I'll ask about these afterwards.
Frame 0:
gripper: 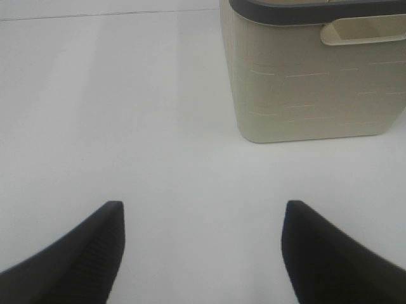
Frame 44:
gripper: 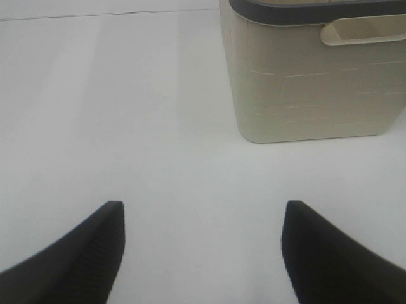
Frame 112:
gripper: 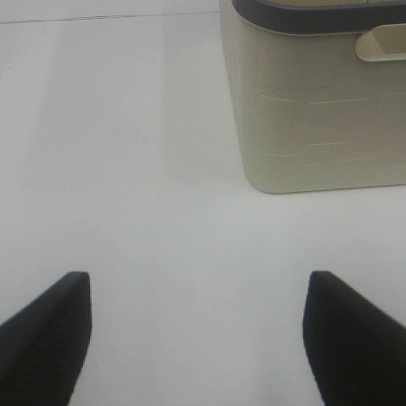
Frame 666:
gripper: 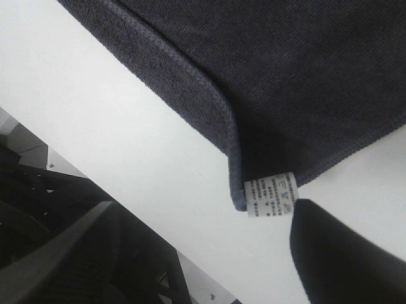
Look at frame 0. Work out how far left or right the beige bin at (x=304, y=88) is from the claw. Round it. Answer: 12 cm to the right
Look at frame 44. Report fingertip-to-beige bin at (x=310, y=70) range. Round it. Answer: Around 27 cm
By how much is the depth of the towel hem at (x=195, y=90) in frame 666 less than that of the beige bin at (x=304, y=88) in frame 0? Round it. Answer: 20 cm
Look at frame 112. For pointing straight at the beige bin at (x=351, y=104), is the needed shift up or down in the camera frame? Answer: Up
